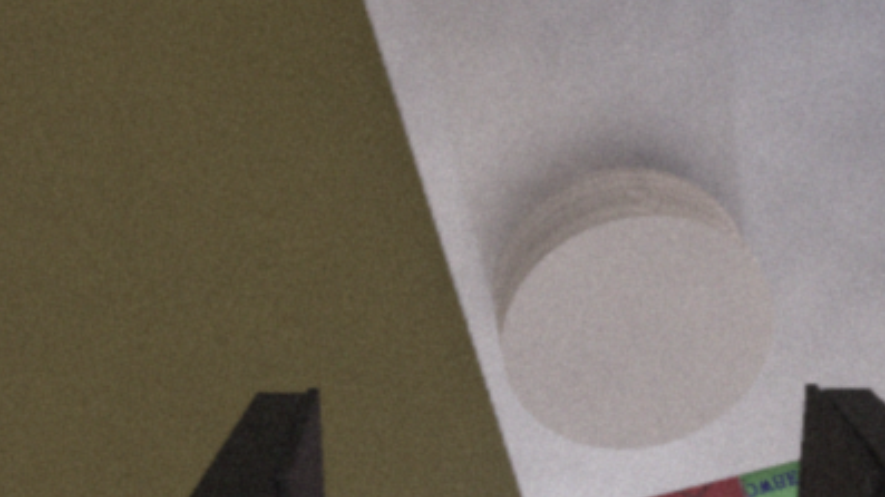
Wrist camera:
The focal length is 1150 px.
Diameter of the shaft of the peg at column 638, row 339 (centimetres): 4.8
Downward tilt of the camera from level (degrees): 62
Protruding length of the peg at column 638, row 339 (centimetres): 1.9
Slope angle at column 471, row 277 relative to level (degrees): 0
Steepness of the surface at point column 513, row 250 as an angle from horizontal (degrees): 89
